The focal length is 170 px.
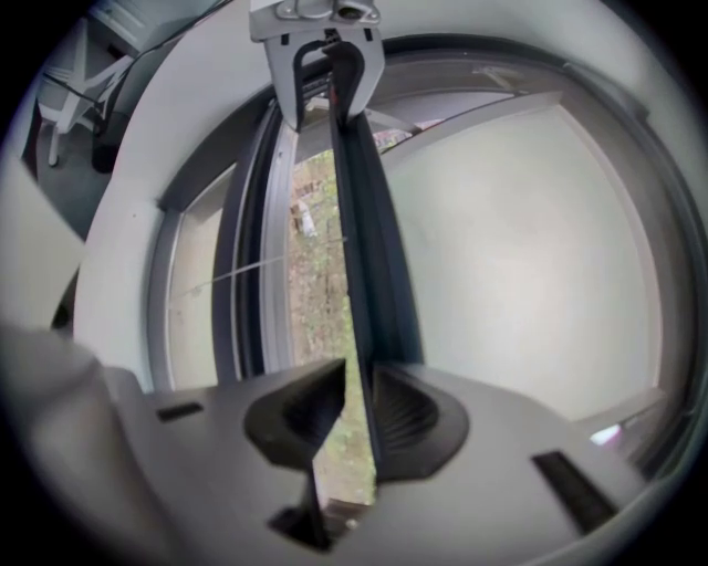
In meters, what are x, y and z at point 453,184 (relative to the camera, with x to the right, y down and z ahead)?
(0.233, -0.233, 0.345)

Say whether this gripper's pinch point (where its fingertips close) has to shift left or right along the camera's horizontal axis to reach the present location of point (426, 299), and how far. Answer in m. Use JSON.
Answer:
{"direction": "right", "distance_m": 0.162}

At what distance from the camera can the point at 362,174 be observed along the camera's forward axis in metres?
0.134

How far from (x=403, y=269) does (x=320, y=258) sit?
1.668 metres

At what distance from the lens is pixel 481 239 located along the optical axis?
301 mm

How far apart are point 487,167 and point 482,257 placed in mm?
227

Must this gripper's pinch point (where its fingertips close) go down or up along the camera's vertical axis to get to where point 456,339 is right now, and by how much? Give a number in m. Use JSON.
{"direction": "down", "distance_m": 0.077}

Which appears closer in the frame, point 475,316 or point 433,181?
point 475,316

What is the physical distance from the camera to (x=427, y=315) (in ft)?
1.164

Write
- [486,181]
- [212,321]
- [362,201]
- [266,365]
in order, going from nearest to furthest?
[362,201] < [266,365] < [212,321] < [486,181]

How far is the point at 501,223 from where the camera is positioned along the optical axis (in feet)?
0.906

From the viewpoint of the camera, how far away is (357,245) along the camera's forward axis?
126 millimetres

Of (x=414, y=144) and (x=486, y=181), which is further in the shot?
(x=414, y=144)

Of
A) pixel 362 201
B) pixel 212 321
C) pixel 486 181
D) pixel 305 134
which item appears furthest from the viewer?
pixel 305 134

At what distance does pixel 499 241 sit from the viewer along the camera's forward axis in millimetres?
279

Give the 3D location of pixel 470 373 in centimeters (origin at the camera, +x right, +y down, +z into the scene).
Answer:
(23.7, 19.9, 28.4)

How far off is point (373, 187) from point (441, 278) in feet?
0.941

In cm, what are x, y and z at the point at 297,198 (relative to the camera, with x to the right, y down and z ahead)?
(-71.9, -95.1, 179.2)

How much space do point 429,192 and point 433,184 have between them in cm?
2.7

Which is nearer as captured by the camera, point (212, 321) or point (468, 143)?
point (212, 321)

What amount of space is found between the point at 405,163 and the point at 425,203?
16.6 cm

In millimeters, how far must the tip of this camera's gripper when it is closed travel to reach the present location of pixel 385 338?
29

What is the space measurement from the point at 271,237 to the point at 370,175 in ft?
0.498

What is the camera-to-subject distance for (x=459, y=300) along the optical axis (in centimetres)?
31.8

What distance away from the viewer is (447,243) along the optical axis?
0.344m

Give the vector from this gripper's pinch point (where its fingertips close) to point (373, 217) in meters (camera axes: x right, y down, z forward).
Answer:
(0.019, -0.101, 0.019)

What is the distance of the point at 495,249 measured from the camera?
0.283 meters
